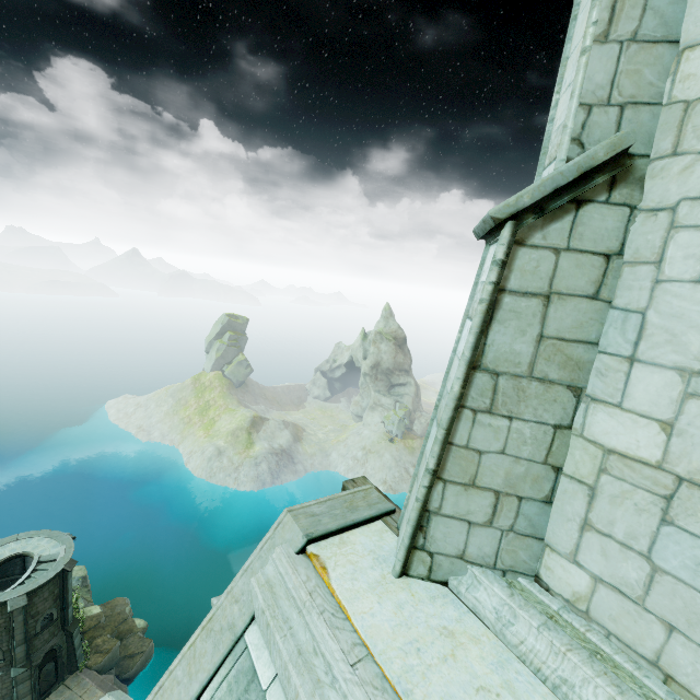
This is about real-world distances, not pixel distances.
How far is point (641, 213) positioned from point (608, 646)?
3.30 meters

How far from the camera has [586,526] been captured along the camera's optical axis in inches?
114

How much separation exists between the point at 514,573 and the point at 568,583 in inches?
17.1

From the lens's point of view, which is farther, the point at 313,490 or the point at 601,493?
the point at 313,490

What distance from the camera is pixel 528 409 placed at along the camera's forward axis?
2994mm

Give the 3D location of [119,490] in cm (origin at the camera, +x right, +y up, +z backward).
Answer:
(-4222, -2578, -6419)

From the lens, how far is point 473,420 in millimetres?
3098

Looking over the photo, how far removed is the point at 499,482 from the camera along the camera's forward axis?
3150 millimetres

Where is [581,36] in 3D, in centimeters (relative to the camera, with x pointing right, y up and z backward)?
(180, 244, -273)

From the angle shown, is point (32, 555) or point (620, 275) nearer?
point (620, 275)

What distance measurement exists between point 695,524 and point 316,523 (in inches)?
128

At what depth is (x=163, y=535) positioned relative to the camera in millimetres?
55562

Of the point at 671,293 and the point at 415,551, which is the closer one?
the point at 671,293

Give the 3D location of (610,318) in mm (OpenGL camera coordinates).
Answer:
(2041, 244, -2738)

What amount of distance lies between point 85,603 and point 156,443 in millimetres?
42089

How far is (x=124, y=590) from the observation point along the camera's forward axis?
1848 inches

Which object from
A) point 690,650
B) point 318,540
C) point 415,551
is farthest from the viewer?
point 318,540

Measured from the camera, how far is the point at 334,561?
3.55 meters

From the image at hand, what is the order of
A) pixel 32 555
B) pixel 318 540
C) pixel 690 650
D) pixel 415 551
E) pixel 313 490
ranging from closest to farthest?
1. pixel 690 650
2. pixel 415 551
3. pixel 318 540
4. pixel 32 555
5. pixel 313 490

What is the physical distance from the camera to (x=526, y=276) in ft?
9.26

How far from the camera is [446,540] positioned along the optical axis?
334 centimetres

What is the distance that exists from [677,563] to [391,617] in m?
2.17

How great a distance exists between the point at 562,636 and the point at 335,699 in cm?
182
